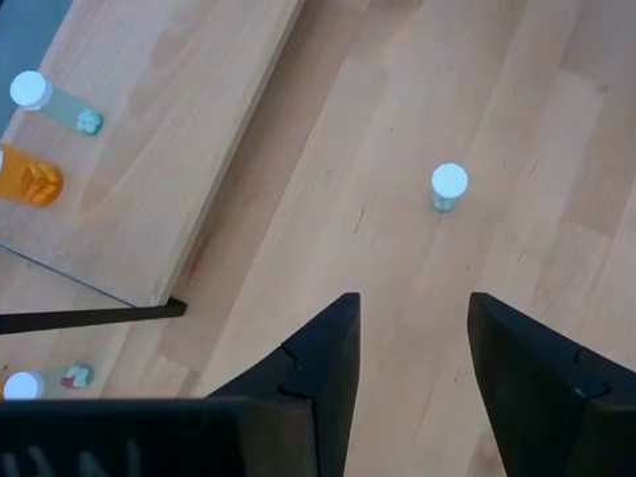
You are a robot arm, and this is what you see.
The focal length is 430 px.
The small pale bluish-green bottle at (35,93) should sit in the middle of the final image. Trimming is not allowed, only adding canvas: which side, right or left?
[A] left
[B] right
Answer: [A] left
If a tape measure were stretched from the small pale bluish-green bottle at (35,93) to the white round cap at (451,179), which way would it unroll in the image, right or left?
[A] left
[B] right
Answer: [B] right
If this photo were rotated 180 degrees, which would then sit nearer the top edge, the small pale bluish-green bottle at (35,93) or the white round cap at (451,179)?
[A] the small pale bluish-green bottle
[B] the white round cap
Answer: [B] the white round cap
